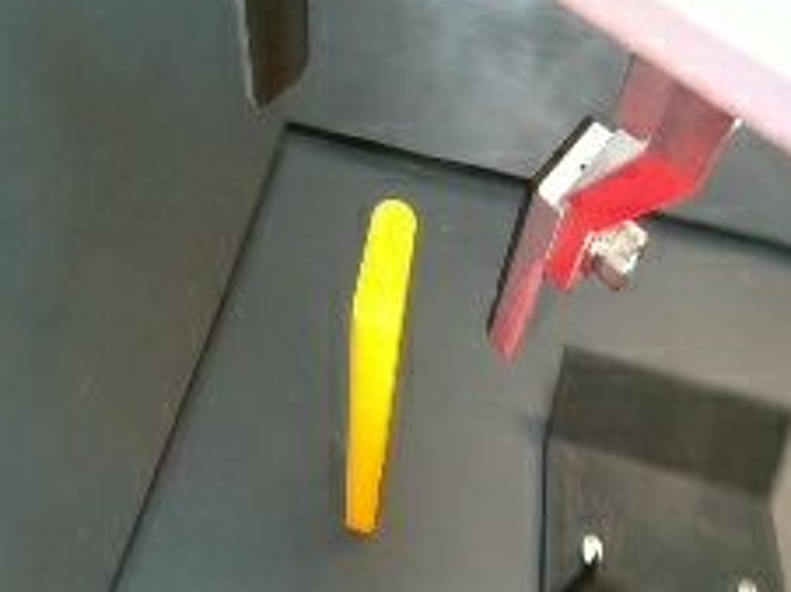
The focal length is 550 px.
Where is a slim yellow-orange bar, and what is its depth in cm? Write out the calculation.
Location: (379, 299)
Edges: (352, 362), (397, 368)
Size in the image = √((397 - 352)² + (368 - 362)²) = 45 px
Real size ≈ 1.5 cm
Distance from the camera = focal length · real size / size in the image = 550 · 1.5 / 45 = 18.3 cm
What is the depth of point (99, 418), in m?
0.278
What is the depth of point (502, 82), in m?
0.387
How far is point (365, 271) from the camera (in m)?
0.176
